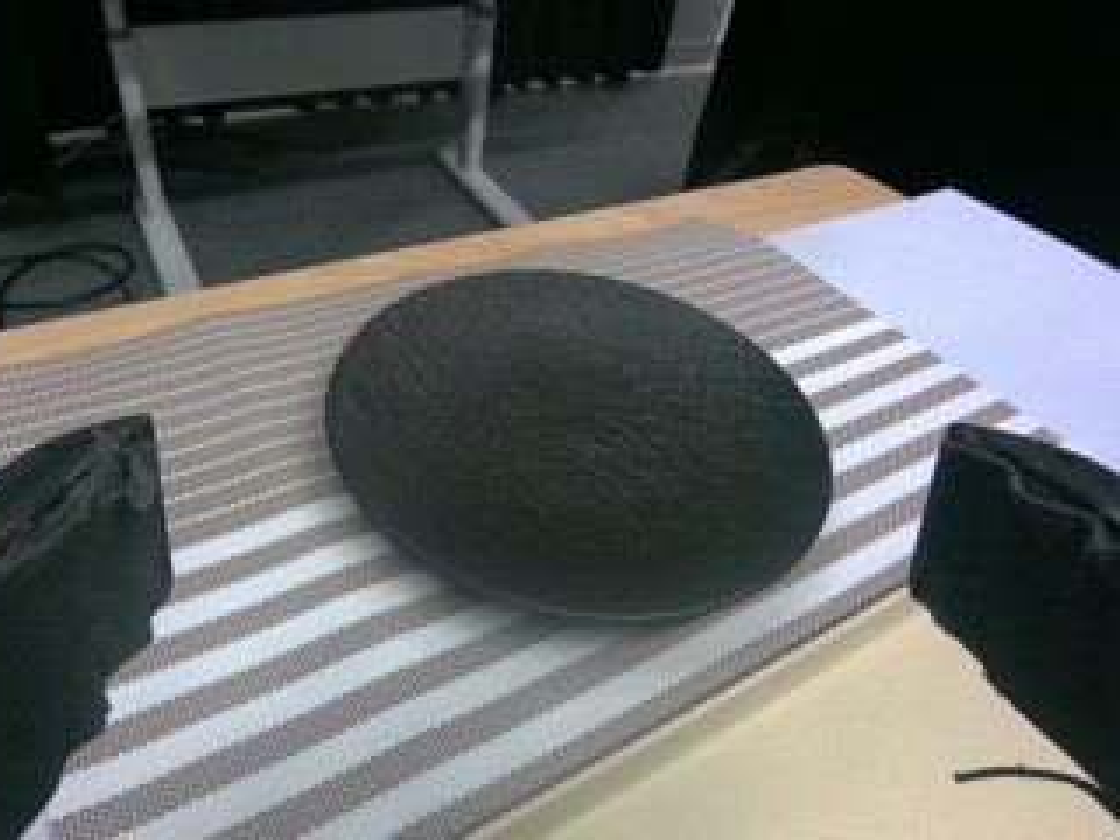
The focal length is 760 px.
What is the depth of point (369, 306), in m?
0.412
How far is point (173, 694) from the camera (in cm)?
23.8
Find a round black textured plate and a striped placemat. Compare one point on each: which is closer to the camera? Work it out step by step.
Round black textured plate: pixel (579, 446), depth ~ 32.4 cm
Striped placemat: pixel (351, 705), depth ~ 24.0 cm
Compare the depths: 24.0 < 32.4
Closer: striped placemat
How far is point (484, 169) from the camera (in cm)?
198.4
